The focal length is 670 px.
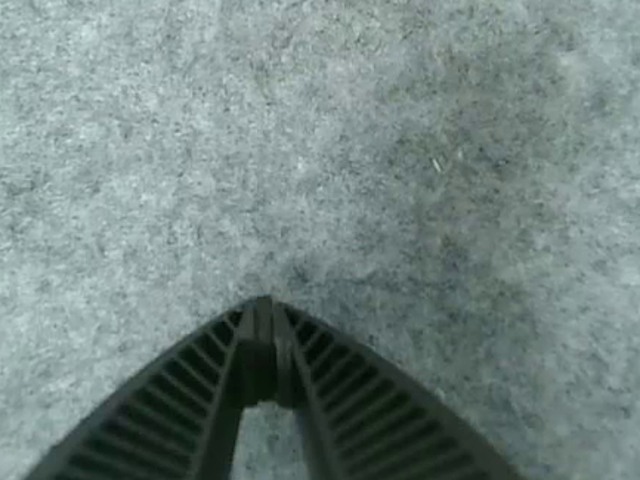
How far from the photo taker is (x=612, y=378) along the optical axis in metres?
0.15

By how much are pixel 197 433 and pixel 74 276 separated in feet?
0.24

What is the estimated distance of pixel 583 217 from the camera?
6.29 inches

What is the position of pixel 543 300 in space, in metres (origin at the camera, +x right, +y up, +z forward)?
(0.051, -0.014, 0.155)

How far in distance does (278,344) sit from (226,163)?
58 mm

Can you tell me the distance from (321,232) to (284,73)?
0.04 meters

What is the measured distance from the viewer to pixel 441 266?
156 millimetres

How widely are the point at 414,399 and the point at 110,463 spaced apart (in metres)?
0.04

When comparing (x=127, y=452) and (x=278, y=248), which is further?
(x=278, y=248)

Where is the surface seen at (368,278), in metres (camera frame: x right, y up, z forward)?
(0.011, -0.009, 0.154)

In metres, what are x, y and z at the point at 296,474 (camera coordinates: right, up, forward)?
(-0.005, -0.049, 0.142)

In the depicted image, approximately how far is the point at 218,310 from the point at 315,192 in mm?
36

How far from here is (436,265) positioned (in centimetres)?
15.6

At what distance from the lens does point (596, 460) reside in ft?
0.48

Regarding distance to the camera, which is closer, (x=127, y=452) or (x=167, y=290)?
(x=127, y=452)

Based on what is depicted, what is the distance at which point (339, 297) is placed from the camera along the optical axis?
0.502 ft

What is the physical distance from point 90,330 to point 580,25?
5.60 inches

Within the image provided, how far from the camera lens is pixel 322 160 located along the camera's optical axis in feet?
0.53

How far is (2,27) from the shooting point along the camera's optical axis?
6.51 inches

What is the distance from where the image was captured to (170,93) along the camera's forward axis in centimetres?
16.3

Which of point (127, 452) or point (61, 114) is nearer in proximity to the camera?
point (127, 452)
